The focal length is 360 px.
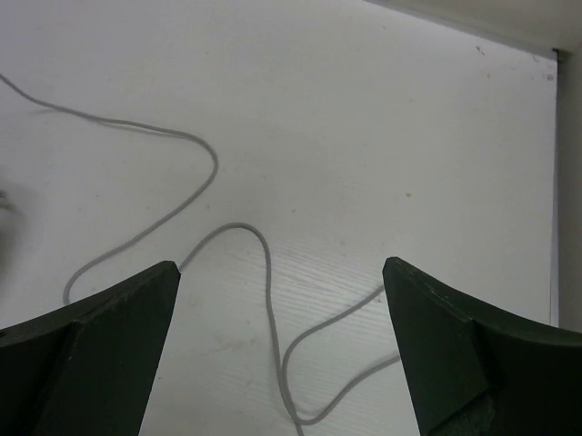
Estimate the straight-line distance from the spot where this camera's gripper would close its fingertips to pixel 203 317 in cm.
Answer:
20.8

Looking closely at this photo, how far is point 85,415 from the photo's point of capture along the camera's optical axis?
8.4 cm

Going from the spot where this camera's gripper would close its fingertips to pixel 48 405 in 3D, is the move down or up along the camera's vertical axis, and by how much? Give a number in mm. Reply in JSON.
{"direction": "down", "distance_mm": 18}

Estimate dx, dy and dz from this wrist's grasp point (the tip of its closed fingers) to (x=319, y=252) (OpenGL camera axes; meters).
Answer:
(0.032, -0.012, -0.213)

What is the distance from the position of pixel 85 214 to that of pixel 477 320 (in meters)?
0.363

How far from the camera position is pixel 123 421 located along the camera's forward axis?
0.101m

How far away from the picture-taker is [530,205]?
0.408 metres

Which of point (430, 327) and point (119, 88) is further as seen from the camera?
point (119, 88)

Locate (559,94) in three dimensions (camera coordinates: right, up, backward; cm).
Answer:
(37.0, 17.5, -49.2)

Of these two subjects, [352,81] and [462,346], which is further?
[352,81]

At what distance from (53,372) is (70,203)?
0.329 m

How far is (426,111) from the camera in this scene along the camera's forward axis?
435mm

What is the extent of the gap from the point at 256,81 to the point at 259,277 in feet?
0.759

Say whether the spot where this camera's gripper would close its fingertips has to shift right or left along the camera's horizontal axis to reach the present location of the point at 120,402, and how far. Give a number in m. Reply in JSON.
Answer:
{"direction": "left", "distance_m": 0.043}

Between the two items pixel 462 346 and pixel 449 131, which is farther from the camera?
pixel 449 131

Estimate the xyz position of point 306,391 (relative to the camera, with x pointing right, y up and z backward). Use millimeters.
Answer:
(12, -152, -318)

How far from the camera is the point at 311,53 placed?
17.49 inches

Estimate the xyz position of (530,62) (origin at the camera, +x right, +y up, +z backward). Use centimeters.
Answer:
(32.3, 21.6, -48.3)

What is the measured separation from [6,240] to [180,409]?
0.740 feet

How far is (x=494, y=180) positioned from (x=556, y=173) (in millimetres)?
93

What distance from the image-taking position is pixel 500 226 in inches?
15.54

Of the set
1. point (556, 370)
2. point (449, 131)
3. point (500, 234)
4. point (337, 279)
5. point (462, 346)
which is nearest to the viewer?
point (556, 370)

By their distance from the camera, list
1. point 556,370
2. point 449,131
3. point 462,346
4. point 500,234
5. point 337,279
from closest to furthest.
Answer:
1. point 556,370
2. point 462,346
3. point 337,279
4. point 500,234
5. point 449,131

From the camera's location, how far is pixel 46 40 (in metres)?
0.408

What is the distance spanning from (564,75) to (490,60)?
0.126 meters

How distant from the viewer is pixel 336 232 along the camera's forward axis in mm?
371

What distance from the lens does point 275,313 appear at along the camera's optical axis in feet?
1.107
